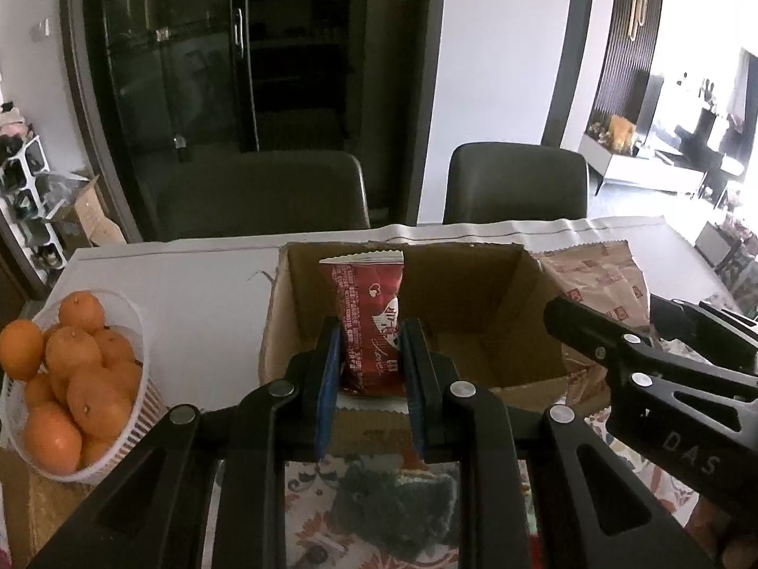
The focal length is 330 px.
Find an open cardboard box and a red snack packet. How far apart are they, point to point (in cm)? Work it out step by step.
Open cardboard box: pixel (477, 298), depth ≈ 34.2 cm
Red snack packet: pixel (370, 309), depth ≈ 11.7 cm
Offset in the image plane ≈ 12.1 cm
Depth offset = 34.2 - 11.7 = 22.5 cm
Distance = sqrt(offset in the image plane^2 + depth offset^2) = sqrt(12.1^2 + 22.5^2) = 25.5 cm
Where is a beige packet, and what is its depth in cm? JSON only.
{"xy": [600, 282], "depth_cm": 12.6}
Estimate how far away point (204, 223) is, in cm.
51.4
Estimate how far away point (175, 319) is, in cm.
39.0
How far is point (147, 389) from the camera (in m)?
0.253
